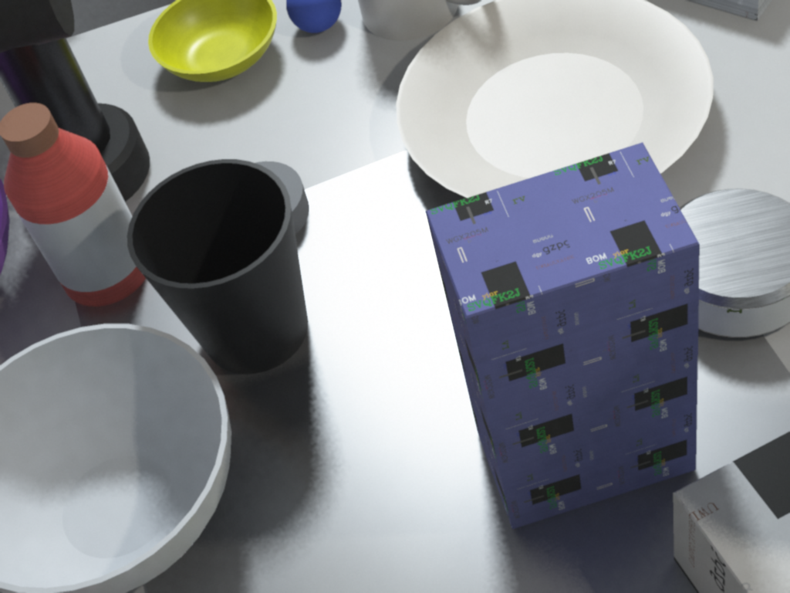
The cup at pixel (218, 242) sits thirty inches from the camera.
The depth gap between the box at pixel (575, 330) and the farther surface at (425, 422) is seven inches.
From where the picture was taken, the plate at pixel (551, 90) is about thirty-three inches away.
Seen from the camera, the surface at (103, 3) lies further off than the bottle at pixel (69, 206) by about seventy inches.
The plate at pixel (551, 90) lies at a distance from the box at pixel (575, 330) of about thirteen inches.
Going straight from the cup at pixel (218, 242) to the bottle at pixel (69, 206) covers three inches.
Along the camera's viewing axis, the surface at (381, 37) is thirty-six inches out.
The range from the camera to the surface at (25, 99) is thirty-one inches.
